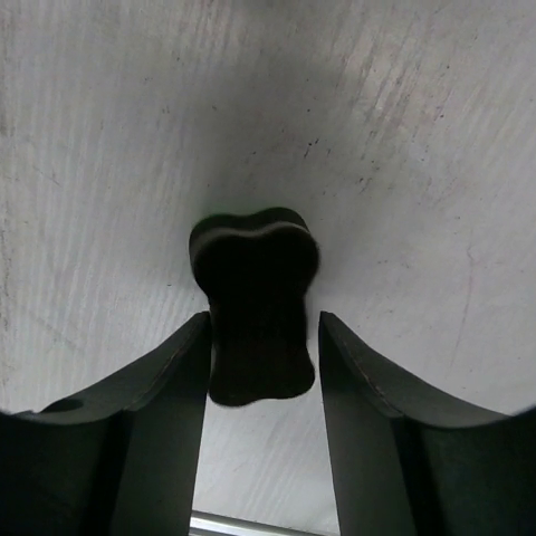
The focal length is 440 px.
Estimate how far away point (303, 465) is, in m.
0.23
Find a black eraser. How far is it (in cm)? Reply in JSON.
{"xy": [255, 307], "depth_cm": 14.6}
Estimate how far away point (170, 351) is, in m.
0.11
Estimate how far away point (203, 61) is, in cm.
12.8
